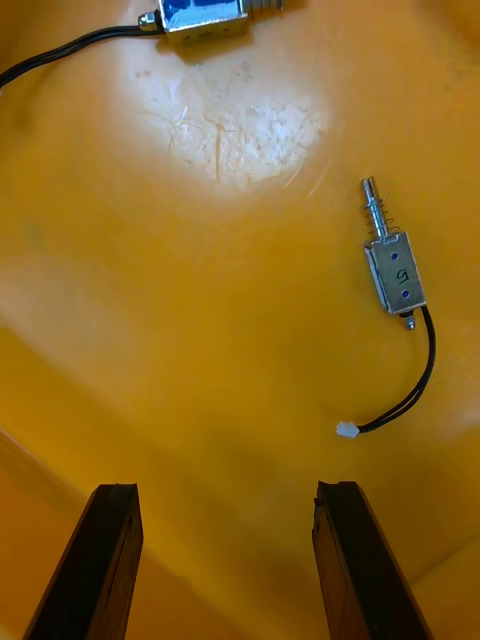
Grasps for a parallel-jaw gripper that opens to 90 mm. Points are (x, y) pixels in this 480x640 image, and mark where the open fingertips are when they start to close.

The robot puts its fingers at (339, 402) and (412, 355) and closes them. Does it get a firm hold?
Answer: No

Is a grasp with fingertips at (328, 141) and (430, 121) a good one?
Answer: No

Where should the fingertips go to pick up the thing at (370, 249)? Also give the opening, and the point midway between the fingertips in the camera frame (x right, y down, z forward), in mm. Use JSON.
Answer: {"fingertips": [[340, 270], [431, 238]], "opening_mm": 37, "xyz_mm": [63, -22, 159]}

